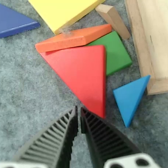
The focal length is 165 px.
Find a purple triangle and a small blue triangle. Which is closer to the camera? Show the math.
Purple triangle: pixel (10, 20), depth ≈ 16.8 cm
Small blue triangle: pixel (131, 99), depth ≈ 13.7 cm
Comparison: 13.7 < 16.8
Closer: small blue triangle
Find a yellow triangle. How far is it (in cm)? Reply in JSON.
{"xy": [63, 11], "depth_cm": 16.9}
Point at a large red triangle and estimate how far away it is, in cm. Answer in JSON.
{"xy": [81, 75], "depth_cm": 14.5}
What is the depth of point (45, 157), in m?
0.08
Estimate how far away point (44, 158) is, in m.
0.08
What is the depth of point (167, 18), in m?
0.16
